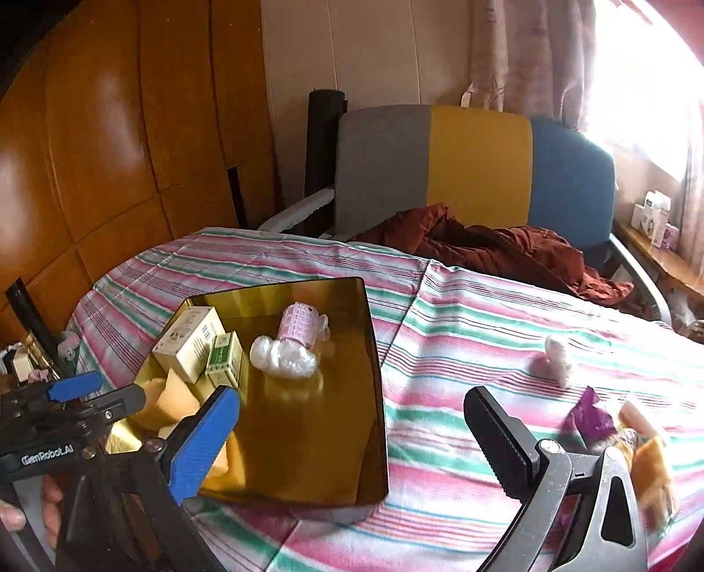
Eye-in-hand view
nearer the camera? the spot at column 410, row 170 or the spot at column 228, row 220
The spot at column 410, row 170
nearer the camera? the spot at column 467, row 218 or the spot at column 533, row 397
The spot at column 533, row 397
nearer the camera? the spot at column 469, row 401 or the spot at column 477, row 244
The spot at column 469, row 401
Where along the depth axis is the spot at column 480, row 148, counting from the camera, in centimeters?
74.6 centimeters
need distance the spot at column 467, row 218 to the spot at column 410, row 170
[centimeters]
27.2 centimeters
